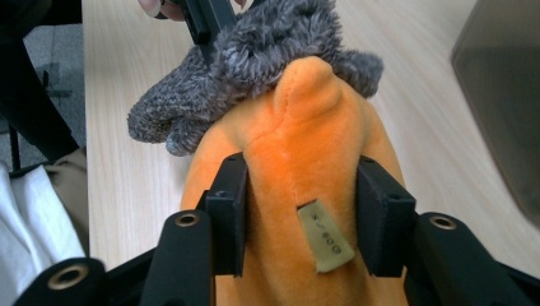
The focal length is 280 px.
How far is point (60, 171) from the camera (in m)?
0.318
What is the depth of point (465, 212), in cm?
20.4
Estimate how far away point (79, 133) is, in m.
1.064
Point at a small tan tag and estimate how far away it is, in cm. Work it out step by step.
Location: (326, 236)
Edge pixels: (315, 200), (337, 267)
Span in the image = √((337 − 315)² + (267 − 200)²) = 71 px
True span ≈ 2.0 cm
Depth = focal length × true span ÷ span in the image = 280 × 2.0 ÷ 71 = 7.9 cm
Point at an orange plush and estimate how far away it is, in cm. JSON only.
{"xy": [299, 147], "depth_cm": 8.5}
